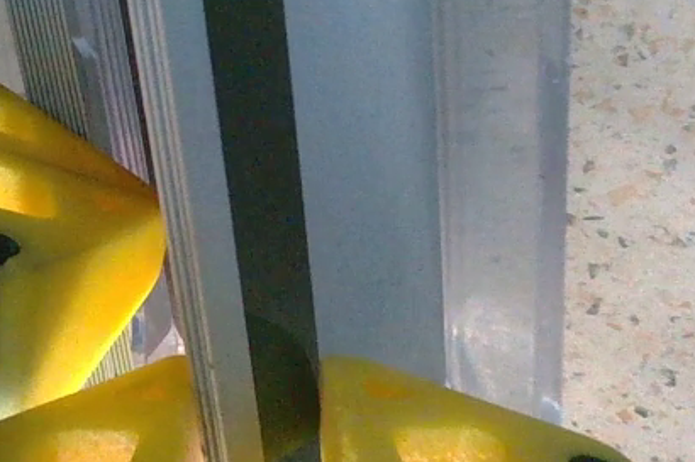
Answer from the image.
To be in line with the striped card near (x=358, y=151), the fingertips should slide 1.4 centimetres to the right.
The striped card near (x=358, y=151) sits 9.4 centimetres from the camera.
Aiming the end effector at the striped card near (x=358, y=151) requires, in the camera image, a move up.
